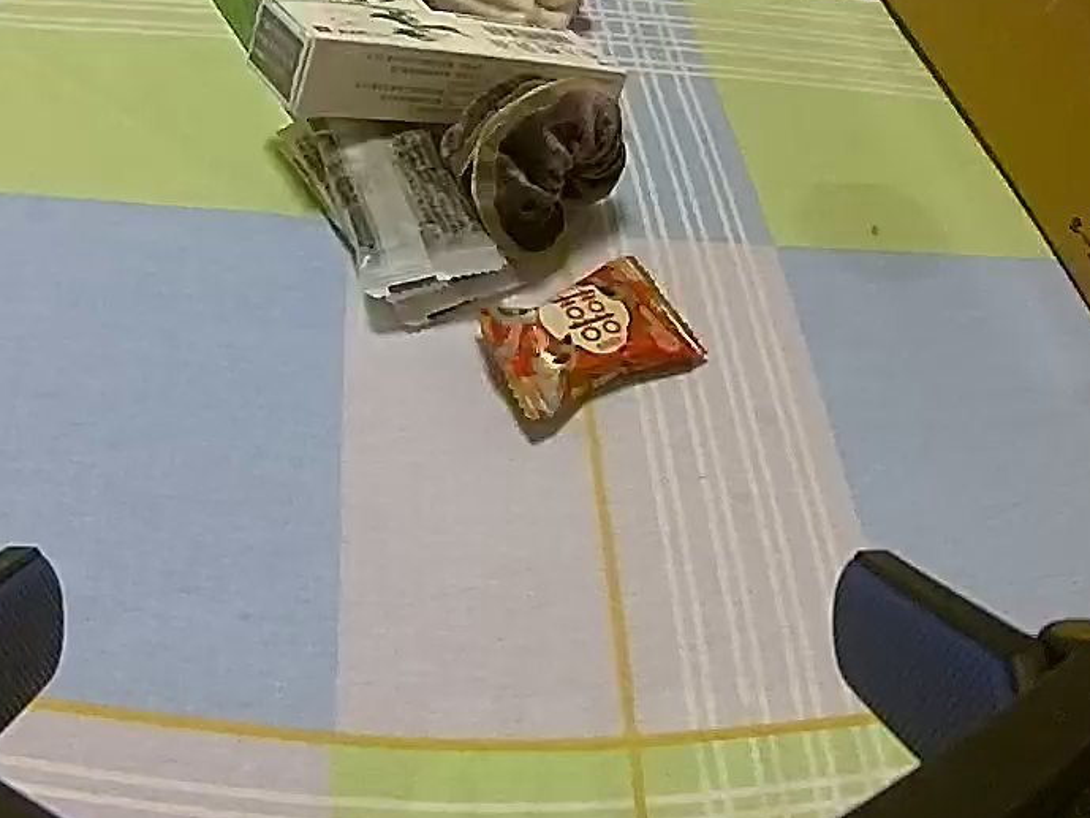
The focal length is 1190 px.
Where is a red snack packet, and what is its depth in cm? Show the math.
Location: (608, 329)
Edge pixels: (568, 288), (609, 385)
Span in pixels = √((609 − 568)² + (385 − 288)²) = 105 px
Real span ≈ 3.1 cm
Distance from the camera = focal length × real span / span in pixels = 1190 × 3.1 / 105 = 35.1 cm
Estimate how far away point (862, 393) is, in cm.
35.2
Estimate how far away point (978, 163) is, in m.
0.45
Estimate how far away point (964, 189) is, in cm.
43.4
